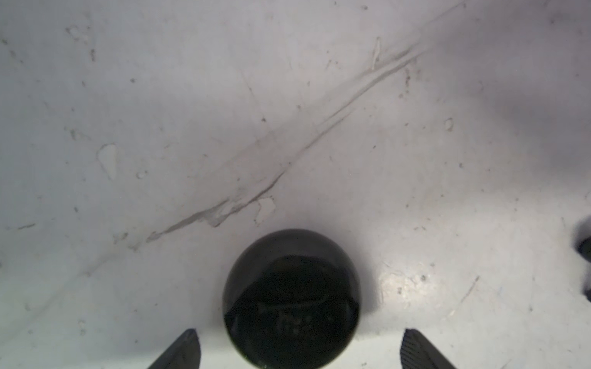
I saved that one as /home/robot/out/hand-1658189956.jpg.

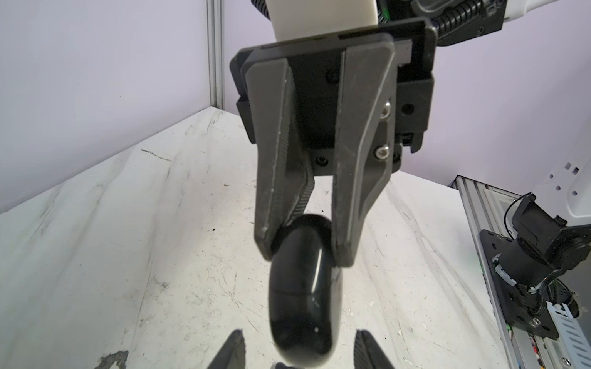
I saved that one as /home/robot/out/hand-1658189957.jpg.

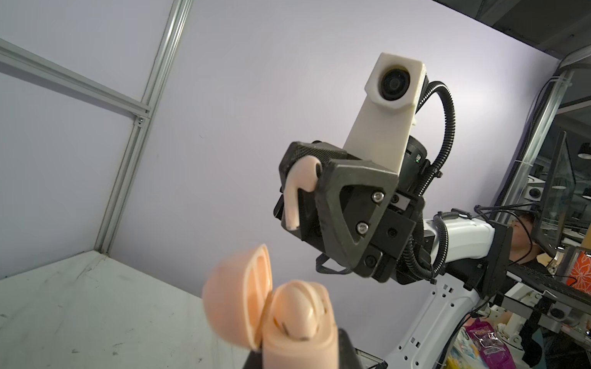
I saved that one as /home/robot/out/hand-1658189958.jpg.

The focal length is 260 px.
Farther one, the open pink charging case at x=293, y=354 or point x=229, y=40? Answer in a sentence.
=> Out of the open pink charging case at x=293, y=354 and point x=229, y=40, the one further from the camera is point x=229, y=40.
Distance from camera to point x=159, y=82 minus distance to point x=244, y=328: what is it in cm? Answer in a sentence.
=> Subtracting the depth of point x=244, y=328 from that of point x=159, y=82 gives 67.8 cm.
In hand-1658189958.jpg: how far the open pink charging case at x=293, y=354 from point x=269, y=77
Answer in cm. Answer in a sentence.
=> The segment joining the open pink charging case at x=293, y=354 and point x=269, y=77 has a length of 75.9 cm.
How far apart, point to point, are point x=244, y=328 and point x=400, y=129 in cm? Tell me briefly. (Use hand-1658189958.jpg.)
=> distance from point x=244, y=328 to point x=400, y=129 is roughly 16.8 cm
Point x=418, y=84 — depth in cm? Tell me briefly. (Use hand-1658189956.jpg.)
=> The distance between the lens and point x=418, y=84 is 9.6 cm.
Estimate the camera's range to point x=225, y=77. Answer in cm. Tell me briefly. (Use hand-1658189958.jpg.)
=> Point x=225, y=77 has a depth from the camera of 75.6 cm.
